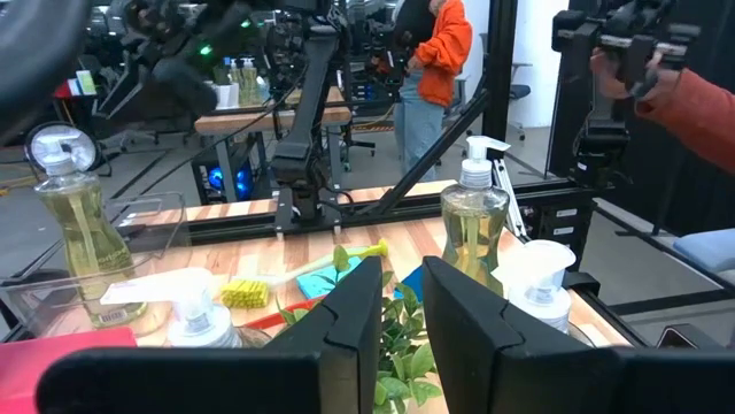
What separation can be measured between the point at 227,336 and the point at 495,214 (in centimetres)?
26.1

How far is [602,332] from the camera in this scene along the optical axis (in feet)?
1.435

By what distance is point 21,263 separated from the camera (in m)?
2.358

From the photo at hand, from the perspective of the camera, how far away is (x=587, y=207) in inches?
30.29

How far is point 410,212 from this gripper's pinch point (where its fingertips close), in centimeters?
62.1

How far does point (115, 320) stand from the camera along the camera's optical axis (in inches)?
19.07

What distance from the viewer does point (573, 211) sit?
0.768 metres

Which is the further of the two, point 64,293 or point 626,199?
point 626,199

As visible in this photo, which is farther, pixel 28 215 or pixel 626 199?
pixel 28 215

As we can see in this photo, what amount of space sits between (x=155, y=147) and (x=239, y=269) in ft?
14.442

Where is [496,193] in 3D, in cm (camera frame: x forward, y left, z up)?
(35.1, -11.9, 1.6)

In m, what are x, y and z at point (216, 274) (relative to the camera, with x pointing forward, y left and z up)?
(0.595, 0.247, -0.102)

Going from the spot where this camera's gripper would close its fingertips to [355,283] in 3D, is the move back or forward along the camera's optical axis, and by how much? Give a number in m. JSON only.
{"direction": "back", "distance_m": 0.025}

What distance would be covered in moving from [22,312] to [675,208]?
271.0cm

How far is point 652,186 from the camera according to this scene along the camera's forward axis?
219.2 centimetres

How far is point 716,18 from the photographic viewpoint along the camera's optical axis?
5.772 feet

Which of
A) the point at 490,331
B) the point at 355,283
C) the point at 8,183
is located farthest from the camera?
the point at 8,183

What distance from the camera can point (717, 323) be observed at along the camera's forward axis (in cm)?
154.9

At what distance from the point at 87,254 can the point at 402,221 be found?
496 millimetres

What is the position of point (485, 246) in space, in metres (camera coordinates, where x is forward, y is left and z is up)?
(0.361, -0.112, -0.035)

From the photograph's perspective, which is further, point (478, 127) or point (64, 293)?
point (478, 127)

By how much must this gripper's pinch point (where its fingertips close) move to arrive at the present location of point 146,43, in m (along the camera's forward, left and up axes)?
(0.307, 0.263, 0.209)

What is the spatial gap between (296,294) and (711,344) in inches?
18.34

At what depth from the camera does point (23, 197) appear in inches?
133.20

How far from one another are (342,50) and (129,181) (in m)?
3.660

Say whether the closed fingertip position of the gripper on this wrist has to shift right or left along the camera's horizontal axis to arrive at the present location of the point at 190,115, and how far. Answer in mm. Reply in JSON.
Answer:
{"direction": "left", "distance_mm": 220}

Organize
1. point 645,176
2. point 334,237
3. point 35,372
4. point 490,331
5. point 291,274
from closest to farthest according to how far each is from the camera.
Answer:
1. point 490,331
2. point 35,372
3. point 291,274
4. point 334,237
5. point 645,176
